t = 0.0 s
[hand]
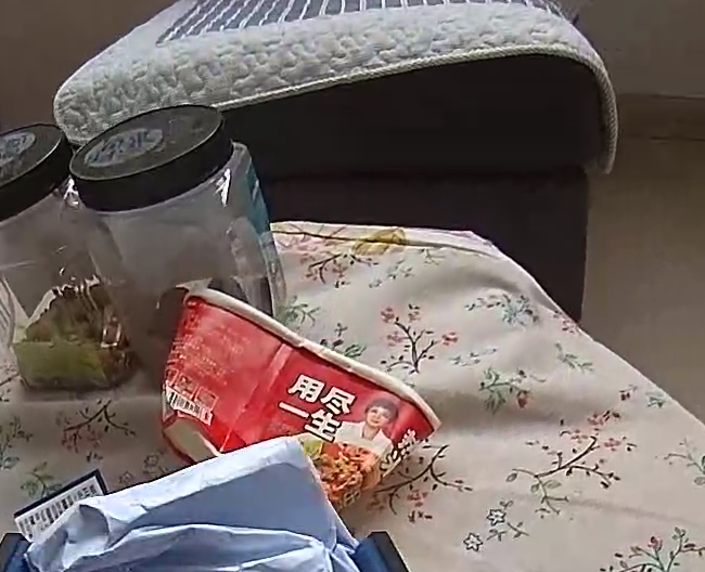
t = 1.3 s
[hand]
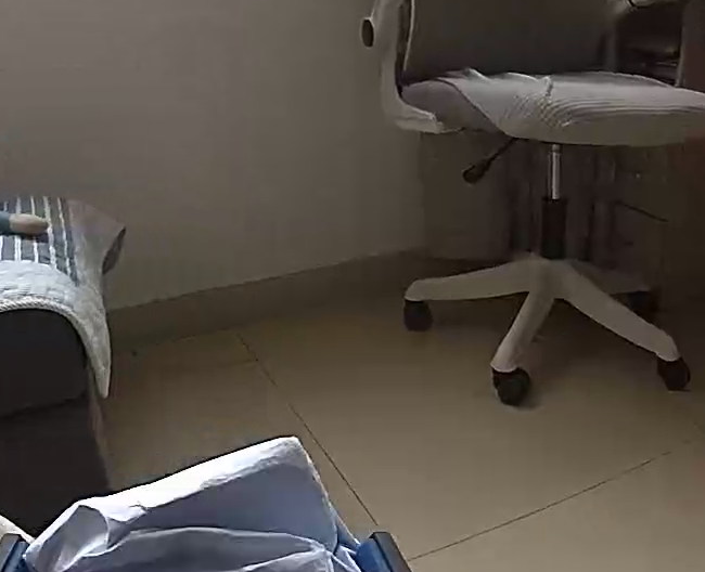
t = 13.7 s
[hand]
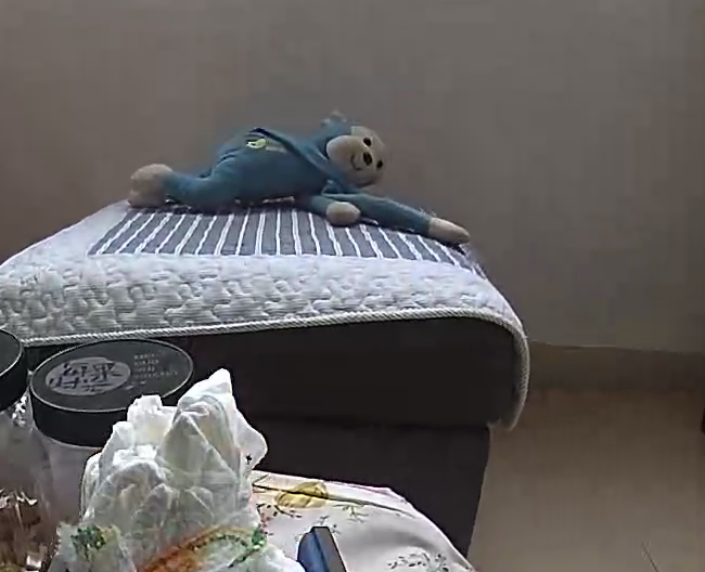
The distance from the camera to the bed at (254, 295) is 63 cm.
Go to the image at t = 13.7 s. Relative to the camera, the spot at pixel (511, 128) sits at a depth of 121 cm.
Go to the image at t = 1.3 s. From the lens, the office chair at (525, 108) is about 88 cm away.
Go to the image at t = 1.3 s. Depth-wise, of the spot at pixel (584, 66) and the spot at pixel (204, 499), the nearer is the spot at pixel (204, 499).
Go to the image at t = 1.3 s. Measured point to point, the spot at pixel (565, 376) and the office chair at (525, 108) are 49 cm apart.
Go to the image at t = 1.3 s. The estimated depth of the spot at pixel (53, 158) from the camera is 114 cm.
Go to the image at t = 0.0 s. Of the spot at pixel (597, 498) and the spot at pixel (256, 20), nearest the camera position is the spot at pixel (597, 498).
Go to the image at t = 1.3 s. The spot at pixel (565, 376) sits 115 cm from the camera.
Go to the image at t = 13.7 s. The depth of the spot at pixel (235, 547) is 9 cm.
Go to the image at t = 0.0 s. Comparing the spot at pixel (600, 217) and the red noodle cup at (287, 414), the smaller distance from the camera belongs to the red noodle cup at (287, 414).
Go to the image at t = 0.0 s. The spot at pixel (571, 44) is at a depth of 55 cm.
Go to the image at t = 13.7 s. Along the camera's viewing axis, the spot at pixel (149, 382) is 33 cm out.
